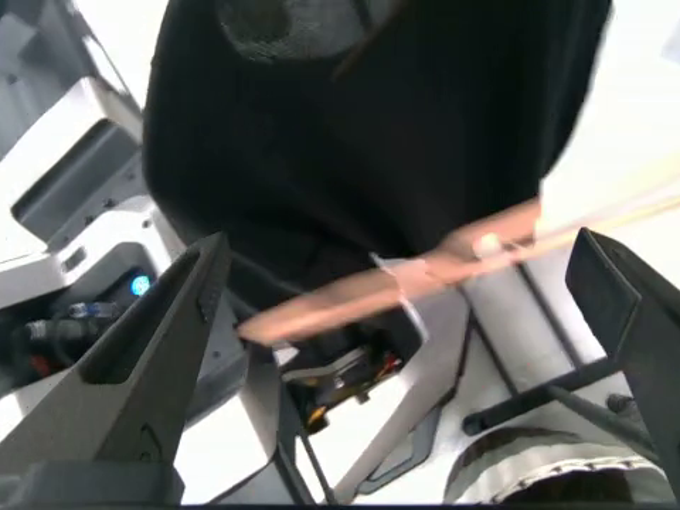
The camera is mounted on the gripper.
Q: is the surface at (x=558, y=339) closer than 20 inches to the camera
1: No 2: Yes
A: 1
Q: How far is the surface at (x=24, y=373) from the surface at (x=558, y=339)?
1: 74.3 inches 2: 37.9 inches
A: 2
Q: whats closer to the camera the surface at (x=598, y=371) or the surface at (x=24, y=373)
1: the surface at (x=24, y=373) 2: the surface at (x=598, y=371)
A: 1
